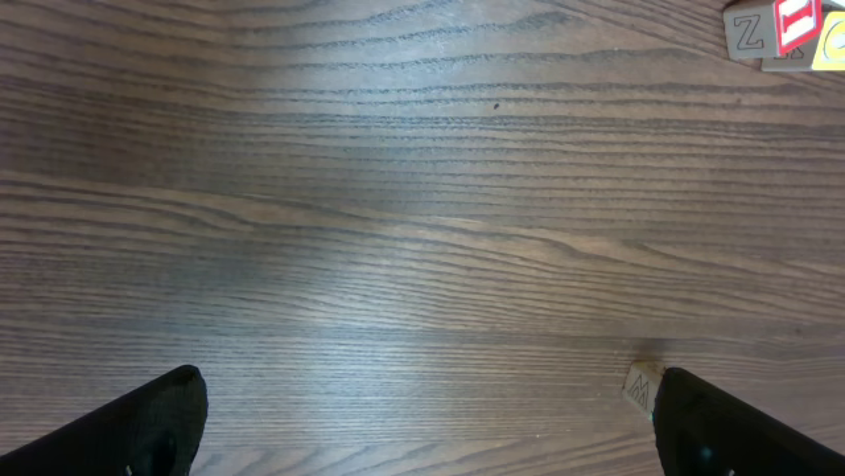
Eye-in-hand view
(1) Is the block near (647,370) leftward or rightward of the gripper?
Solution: right
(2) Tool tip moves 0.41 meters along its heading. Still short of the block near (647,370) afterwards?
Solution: no
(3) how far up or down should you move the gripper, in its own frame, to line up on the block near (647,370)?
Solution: down 0.158 meters
